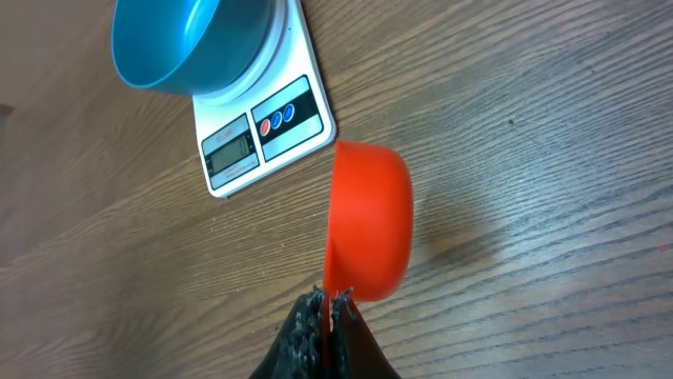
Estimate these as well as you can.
Which object, the spot at (282,302) or the spot at (495,282), has more distance to the camera?
(A) the spot at (282,302)
(B) the spot at (495,282)
(A) the spot at (282,302)
Find the distance between the spot at (201,230) and the camera.
(A) 0.37 m
(B) 0.71 m
(A) 0.37 m
the depth at the spot at (319,340)?
(A) 0.25 m
(B) 0.49 m
(C) 0.13 m
(D) 0.07 m
(D) 0.07 m
